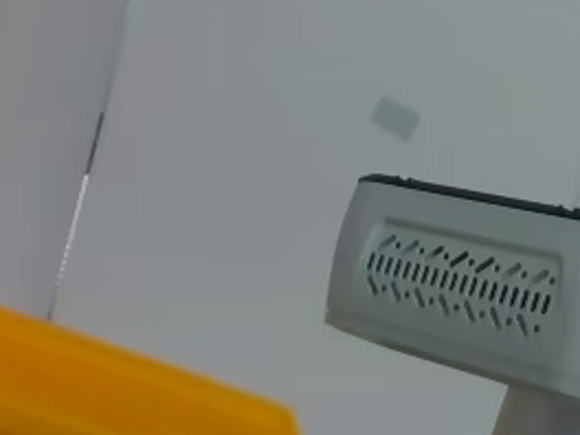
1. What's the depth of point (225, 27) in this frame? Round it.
~93 cm
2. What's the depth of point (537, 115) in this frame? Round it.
~87 cm
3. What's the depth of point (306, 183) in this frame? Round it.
~91 cm
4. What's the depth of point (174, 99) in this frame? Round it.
~94 cm
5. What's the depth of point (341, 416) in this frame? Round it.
~91 cm
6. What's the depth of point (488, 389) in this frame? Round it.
~88 cm
